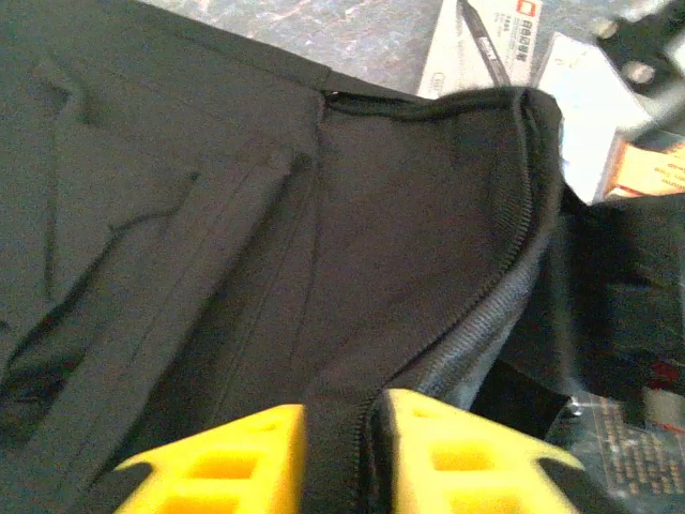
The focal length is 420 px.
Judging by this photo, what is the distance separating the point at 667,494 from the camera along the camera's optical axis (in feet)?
0.870

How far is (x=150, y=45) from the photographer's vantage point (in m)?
0.270

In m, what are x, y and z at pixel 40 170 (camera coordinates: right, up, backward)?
(-0.165, 0.049, -0.232)

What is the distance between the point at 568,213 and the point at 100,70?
277 millimetres

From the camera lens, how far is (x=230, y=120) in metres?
0.259

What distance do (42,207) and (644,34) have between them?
0.274 metres

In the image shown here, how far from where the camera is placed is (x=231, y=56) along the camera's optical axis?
271 millimetres

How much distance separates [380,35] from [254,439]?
1.334 feet

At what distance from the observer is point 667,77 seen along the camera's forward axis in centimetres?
12.5

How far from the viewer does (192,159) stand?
248mm

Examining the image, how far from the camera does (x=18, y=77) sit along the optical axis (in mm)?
253

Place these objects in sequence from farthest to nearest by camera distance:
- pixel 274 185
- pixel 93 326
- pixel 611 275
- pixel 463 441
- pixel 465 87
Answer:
pixel 465 87 > pixel 274 185 > pixel 93 326 > pixel 611 275 > pixel 463 441

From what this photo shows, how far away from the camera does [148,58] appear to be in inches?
10.51

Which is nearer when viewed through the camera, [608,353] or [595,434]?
[608,353]

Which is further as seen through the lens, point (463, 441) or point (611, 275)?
point (611, 275)

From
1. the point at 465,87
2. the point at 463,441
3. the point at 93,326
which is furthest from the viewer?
the point at 465,87

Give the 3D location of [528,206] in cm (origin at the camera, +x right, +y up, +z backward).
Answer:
(5.7, 1.5, -12.5)

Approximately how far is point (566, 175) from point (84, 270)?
355 mm

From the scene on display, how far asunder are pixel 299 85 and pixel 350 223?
97 mm

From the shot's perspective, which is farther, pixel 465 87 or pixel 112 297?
pixel 465 87

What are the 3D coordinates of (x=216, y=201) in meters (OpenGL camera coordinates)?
(-0.065, 0.030, -0.226)

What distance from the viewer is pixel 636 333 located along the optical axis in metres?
0.109

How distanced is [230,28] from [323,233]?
260 mm
